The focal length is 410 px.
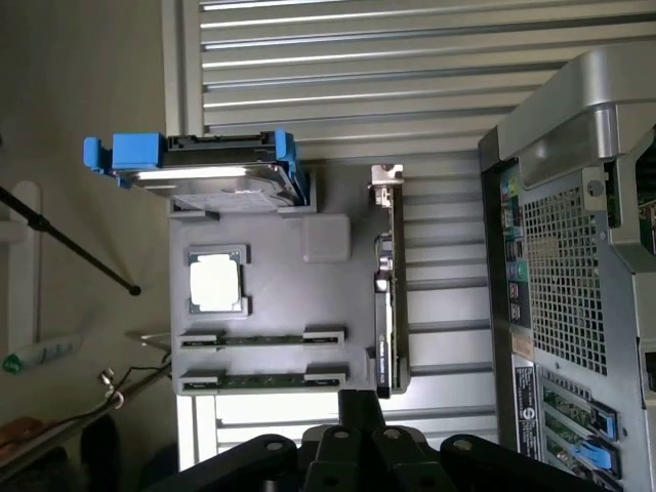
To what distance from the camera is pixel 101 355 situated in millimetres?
1250

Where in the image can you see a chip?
(216, 283)

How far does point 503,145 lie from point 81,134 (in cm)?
136.0

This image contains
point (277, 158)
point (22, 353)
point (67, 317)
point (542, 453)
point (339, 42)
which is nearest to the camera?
point (277, 158)

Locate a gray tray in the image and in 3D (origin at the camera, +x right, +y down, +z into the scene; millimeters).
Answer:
(269,289), at (-53, 36, 371)

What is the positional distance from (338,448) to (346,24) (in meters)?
0.39

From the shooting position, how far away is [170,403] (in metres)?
1.25

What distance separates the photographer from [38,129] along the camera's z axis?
4.206 ft

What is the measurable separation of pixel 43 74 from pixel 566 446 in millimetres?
1638

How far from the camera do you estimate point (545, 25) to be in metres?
0.37

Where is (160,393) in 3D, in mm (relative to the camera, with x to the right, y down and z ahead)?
(-521, 445, 1252)

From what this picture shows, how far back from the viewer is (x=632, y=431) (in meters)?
0.21

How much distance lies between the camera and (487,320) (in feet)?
1.20

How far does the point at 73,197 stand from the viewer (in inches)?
49.88

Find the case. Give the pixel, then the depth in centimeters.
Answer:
(559, 267), 26.7 centimeters

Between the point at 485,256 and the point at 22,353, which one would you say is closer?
the point at 485,256

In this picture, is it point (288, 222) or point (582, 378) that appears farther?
point (288, 222)

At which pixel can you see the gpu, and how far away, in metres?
(386,308), 0.288 metres

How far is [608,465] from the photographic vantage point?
22.5cm

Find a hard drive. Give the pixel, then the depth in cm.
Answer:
(220, 175), 23.1 cm

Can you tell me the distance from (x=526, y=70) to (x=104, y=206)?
49.42 inches

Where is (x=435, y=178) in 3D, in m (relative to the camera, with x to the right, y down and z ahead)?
(0.100, -0.066, 0.372)
